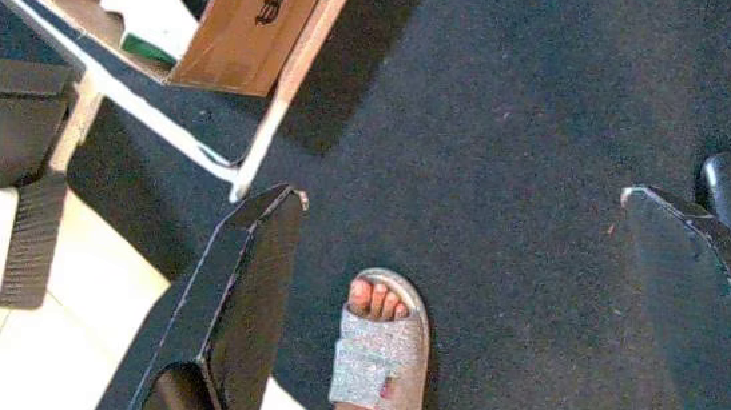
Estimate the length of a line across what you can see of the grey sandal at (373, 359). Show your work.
Physical size ≈ 11.0 cm
Endpoints: (336, 356), (427, 364)
Apparent size = √((427 − 336)² + (364 − 356)²) = 91 px
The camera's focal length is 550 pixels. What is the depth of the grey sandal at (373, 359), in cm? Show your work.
Depth = focal length × physical size ÷ apparent size = 550 × 11.0 ÷ 91 = 66.5 cm
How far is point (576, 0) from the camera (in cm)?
62.7
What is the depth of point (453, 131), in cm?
67.5
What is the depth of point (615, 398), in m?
0.619
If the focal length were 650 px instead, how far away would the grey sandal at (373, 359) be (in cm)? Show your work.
Depth = focal length × physical size ÷ apparent size = 650 × 11.0 ÷ 91 = 78.6 cm
